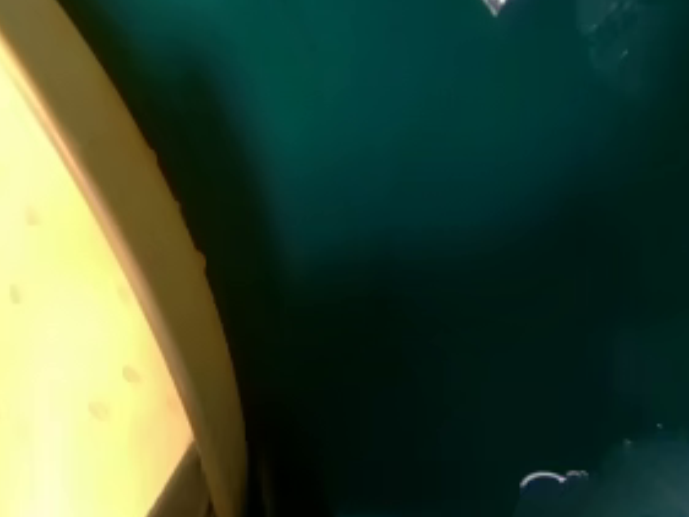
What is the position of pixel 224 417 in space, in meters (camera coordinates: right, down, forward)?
(-0.013, 0.017, 0.086)

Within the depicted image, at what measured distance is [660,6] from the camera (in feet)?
0.220

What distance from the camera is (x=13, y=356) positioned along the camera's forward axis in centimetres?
10.6

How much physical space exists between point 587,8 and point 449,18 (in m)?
0.012

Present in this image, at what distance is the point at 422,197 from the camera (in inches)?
3.19

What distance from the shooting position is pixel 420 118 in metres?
0.077

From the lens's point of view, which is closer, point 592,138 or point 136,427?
point 592,138

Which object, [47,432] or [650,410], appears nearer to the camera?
[650,410]

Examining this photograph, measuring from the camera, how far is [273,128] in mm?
82

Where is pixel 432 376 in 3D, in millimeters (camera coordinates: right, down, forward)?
(9, 13, 89)

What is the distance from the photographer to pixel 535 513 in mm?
93

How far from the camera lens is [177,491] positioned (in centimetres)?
7.8

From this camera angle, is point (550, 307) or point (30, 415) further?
point (30, 415)

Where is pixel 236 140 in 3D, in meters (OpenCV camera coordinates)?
(-0.012, -0.013, 0.084)

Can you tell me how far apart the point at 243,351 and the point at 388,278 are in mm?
21

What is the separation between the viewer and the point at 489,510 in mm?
95

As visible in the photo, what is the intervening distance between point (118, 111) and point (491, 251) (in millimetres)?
42

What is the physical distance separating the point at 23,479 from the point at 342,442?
51 mm

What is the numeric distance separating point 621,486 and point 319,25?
5.6 cm

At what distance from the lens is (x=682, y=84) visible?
2.72 inches
